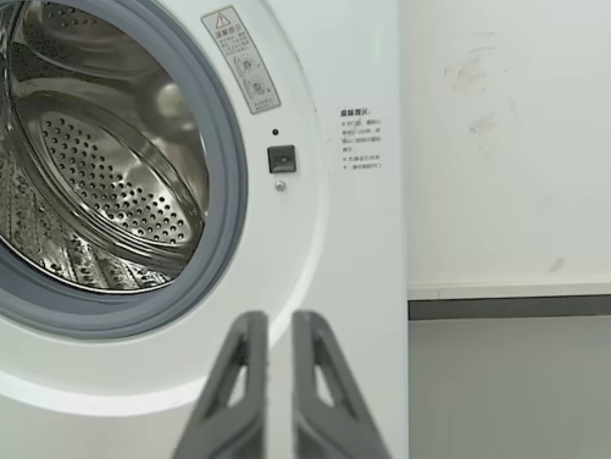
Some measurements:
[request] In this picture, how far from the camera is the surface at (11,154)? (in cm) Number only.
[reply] 88.7
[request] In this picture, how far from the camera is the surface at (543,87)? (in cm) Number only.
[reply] 101.9
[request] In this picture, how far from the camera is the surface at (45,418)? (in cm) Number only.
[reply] 60.9
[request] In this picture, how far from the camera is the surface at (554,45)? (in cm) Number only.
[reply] 99.6
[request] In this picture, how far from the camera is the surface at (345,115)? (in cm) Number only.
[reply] 46.4
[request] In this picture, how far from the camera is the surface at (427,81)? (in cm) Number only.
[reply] 103.9
